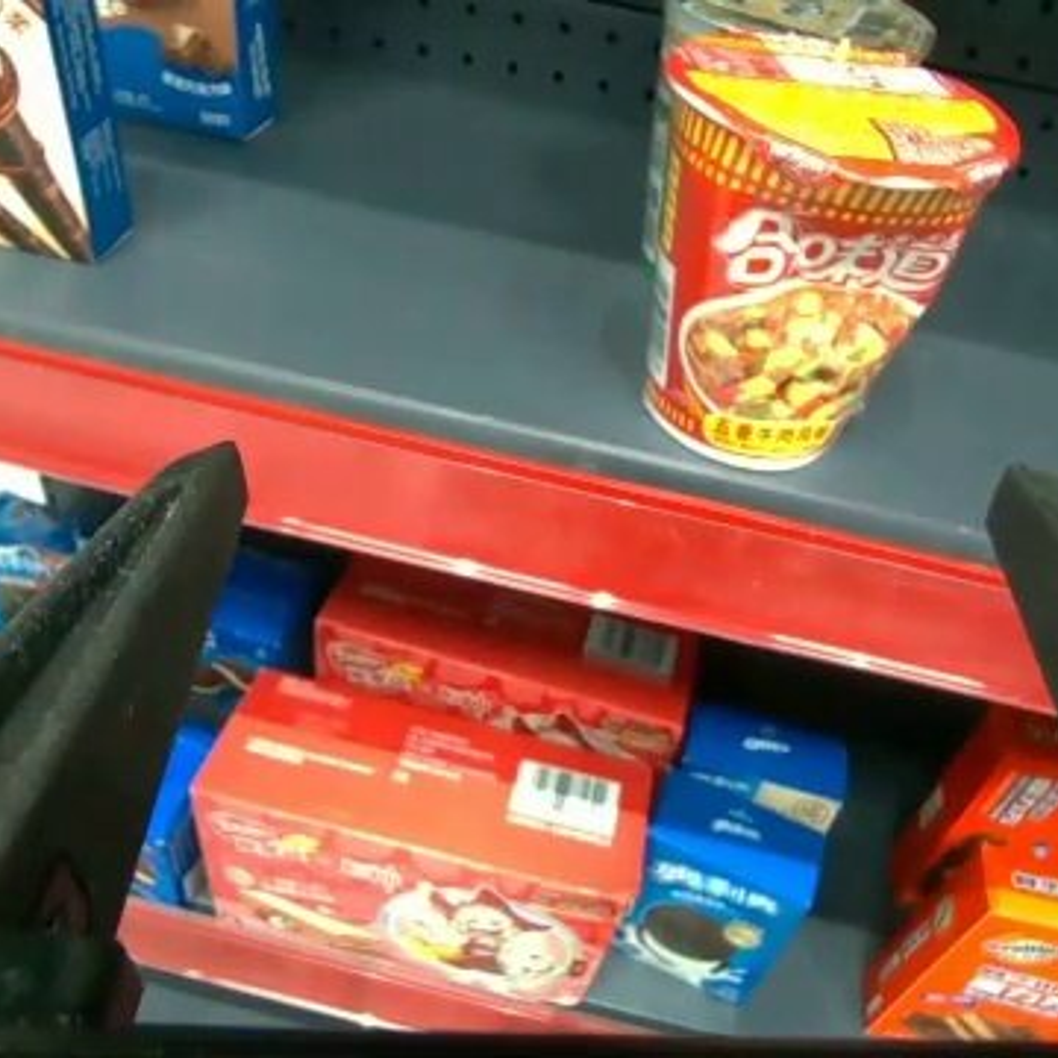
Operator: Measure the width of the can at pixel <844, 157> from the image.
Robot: Somewhere near 3 inches.
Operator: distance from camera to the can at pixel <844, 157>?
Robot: Depth: 9 inches.
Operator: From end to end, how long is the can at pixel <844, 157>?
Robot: around 5 inches
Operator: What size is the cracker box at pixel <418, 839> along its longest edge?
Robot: It's 9 inches long.
